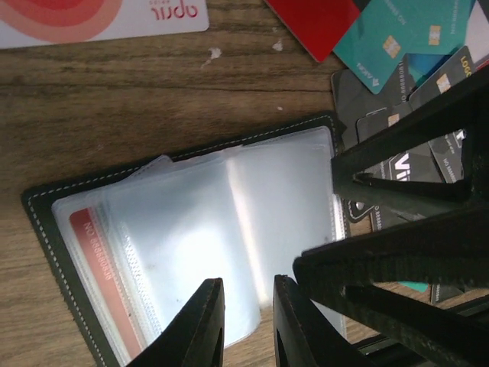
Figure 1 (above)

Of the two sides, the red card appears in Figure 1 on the right.
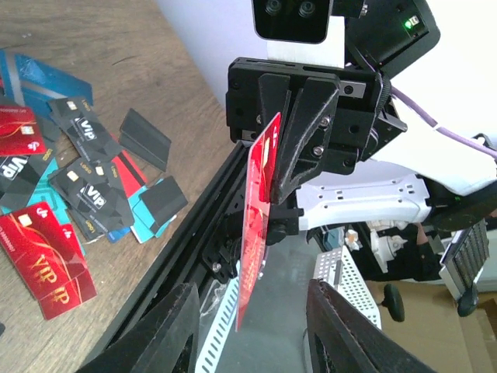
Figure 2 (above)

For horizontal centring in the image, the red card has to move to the right.
